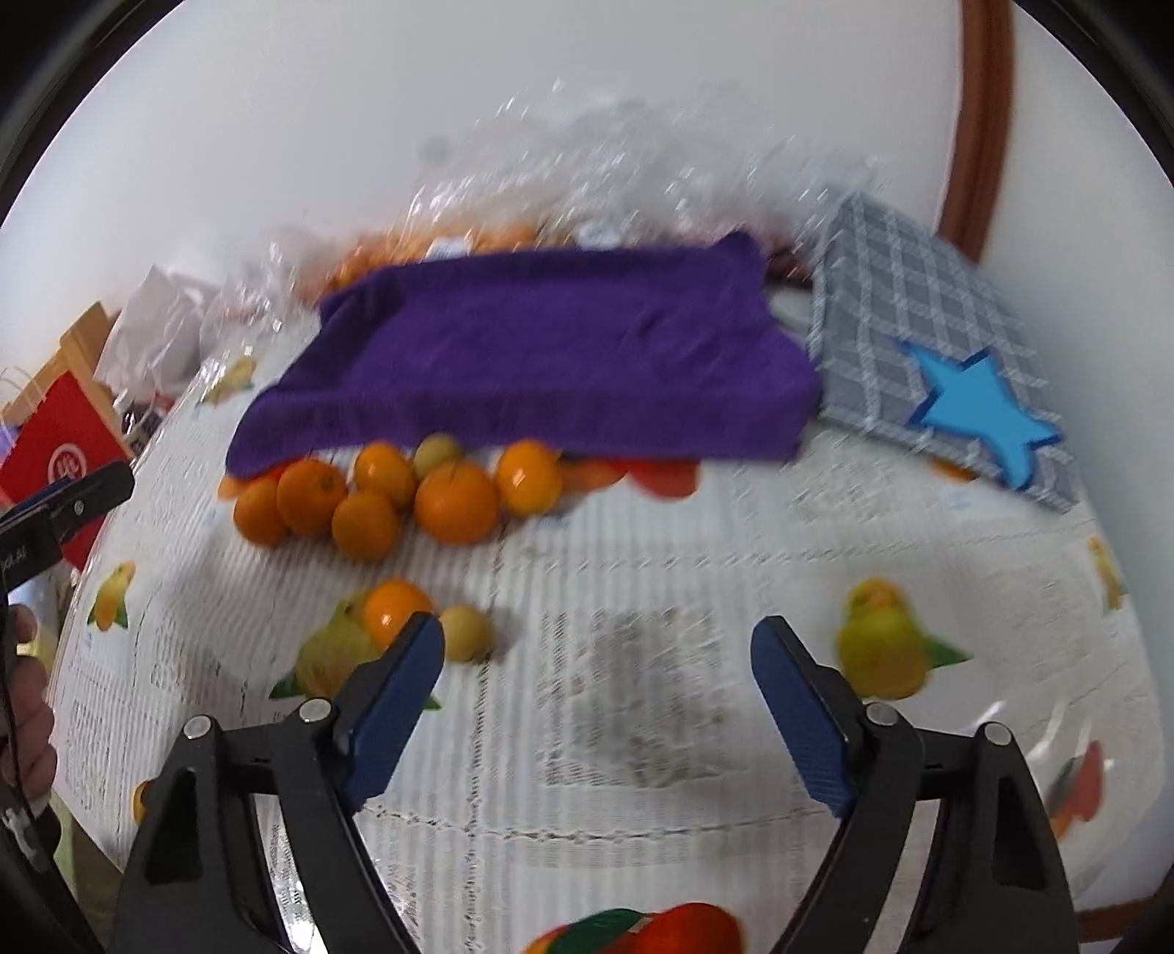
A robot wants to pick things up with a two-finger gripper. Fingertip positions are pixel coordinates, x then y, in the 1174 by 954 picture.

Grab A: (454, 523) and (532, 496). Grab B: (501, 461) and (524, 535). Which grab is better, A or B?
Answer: B

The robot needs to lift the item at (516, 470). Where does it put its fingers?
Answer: [[412, 541], [570, 470]]

